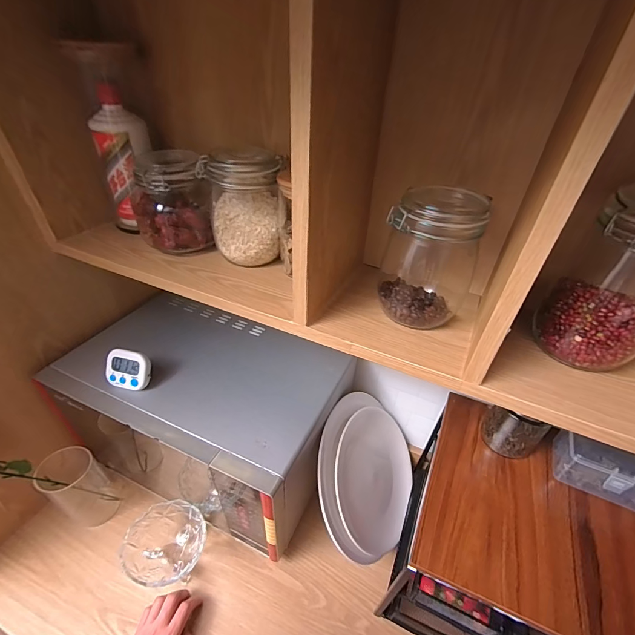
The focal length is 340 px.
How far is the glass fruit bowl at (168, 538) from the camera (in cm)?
59.4
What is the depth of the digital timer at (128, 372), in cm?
53.2
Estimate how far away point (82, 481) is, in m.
0.589
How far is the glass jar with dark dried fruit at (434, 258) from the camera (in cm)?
39.9
